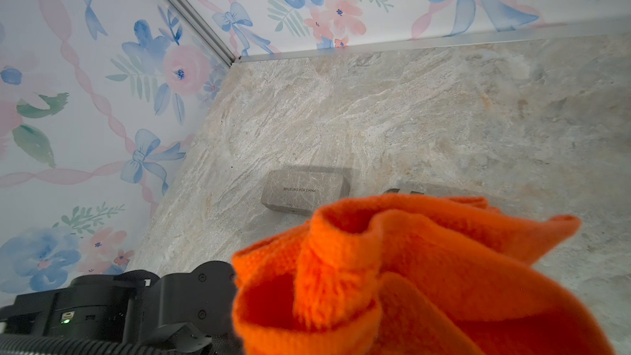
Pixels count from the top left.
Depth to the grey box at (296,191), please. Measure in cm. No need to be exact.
It's 42 centimeters away.
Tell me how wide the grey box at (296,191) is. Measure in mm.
Just about 72 millimeters.
